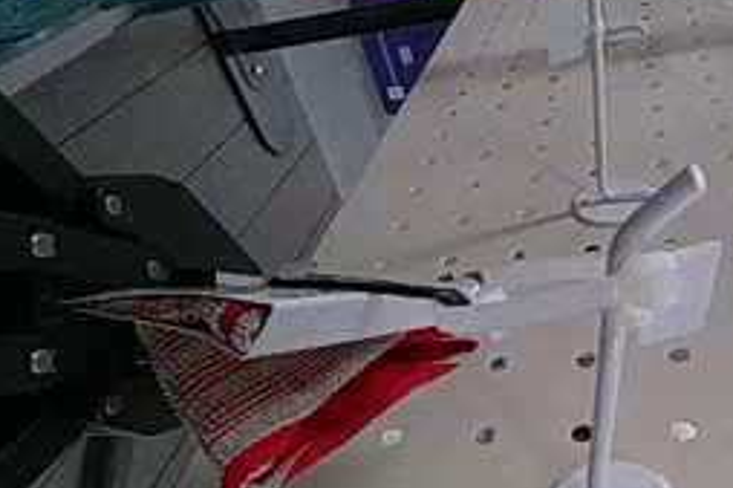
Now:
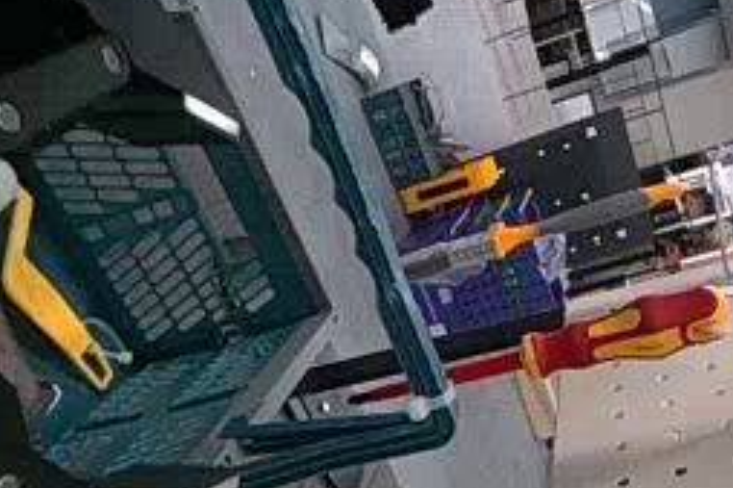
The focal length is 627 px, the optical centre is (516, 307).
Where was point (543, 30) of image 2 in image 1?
out of view
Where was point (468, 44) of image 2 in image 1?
out of view
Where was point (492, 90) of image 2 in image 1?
out of view
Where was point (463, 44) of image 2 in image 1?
out of view
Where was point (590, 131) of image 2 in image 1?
out of view
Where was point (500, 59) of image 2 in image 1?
out of view
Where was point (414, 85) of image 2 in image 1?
out of view
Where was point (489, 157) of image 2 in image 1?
out of view
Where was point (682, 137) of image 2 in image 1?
out of view
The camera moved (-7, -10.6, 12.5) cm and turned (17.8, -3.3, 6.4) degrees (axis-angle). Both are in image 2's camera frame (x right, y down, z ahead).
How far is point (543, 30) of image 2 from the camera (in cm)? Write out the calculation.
Same point in image 1: out of view, so can't triangulate
Depth by eye: about 569.6 cm
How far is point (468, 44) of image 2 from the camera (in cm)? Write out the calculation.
Same point in image 1: out of view, so can't triangulate
Depth by eye: about 386.2 cm
